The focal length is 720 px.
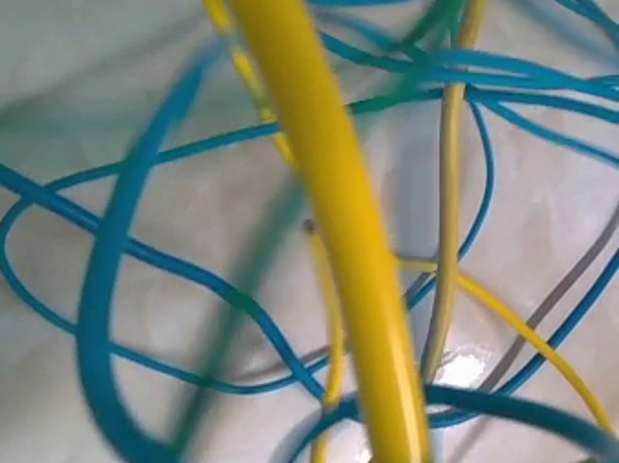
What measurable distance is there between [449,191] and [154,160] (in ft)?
0.230

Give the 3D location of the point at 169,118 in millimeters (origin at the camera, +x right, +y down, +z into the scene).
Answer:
(-28, -23, 152)

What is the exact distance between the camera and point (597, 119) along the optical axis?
0.633ft

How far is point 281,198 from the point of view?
0.162 meters

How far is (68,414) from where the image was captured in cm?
14.6

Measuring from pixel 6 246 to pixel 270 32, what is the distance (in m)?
0.113

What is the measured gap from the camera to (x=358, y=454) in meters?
0.165

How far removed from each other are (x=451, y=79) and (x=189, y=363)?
92 millimetres

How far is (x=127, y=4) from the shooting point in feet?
0.502

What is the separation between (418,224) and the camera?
173 millimetres

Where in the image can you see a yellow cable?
[308,121]

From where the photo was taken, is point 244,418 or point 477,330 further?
point 477,330

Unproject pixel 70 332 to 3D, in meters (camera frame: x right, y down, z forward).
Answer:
(-0.047, 0.020, 0.146)

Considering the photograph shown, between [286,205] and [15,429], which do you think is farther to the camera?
[286,205]

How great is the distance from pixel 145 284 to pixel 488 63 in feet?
0.326

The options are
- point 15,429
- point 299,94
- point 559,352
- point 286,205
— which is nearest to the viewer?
point 299,94

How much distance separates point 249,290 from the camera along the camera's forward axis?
0.521 feet

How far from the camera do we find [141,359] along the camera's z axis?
15.1 centimetres
